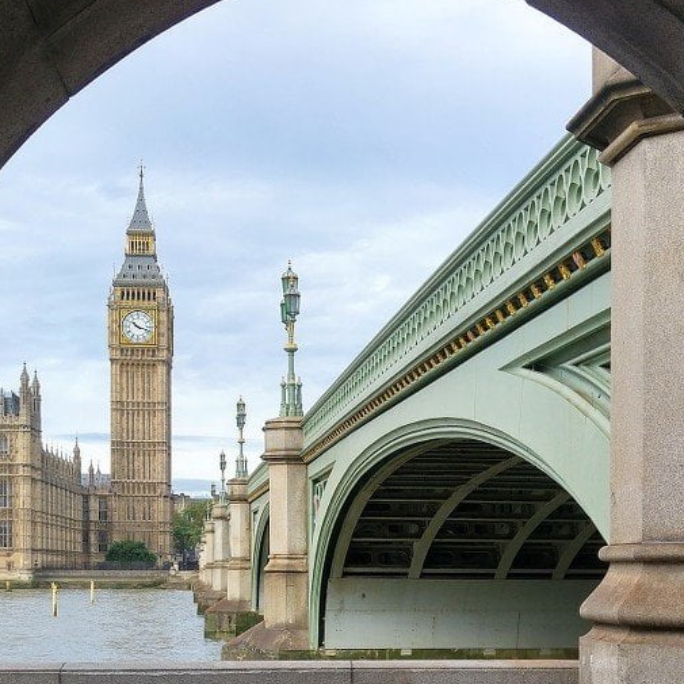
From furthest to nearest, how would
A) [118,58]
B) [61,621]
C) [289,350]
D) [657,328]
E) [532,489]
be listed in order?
1. [61,621]
2. [289,350]
3. [532,489]
4. [657,328]
5. [118,58]

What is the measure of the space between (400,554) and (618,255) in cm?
1934

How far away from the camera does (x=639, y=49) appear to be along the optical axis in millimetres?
3203

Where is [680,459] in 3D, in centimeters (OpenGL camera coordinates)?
(144, -50, -567)

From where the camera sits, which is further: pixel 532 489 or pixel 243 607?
pixel 243 607

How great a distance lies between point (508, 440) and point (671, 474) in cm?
509

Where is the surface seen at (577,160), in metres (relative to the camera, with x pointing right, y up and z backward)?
(1.42, 1.09, -8.04)

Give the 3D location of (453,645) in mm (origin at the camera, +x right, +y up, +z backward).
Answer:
(2021, -5520, -24270)

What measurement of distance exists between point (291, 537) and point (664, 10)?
26.2m

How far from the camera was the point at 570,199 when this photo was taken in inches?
319

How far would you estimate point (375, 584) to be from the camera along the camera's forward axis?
83.1 ft

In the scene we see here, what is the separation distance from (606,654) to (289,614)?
23.8 m

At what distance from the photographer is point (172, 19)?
3145 millimetres

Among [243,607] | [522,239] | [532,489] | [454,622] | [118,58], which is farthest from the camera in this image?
[243,607]

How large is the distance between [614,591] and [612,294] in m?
1.45

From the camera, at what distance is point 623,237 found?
249 inches

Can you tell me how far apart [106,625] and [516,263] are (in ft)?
168

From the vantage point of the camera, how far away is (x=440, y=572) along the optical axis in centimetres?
2475

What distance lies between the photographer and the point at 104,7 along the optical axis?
2833 mm

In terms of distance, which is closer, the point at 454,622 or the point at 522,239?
the point at 522,239

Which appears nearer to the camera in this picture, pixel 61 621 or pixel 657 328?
pixel 657 328

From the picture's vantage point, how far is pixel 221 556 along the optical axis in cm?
6671

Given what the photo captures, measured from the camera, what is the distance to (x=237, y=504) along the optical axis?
5183cm
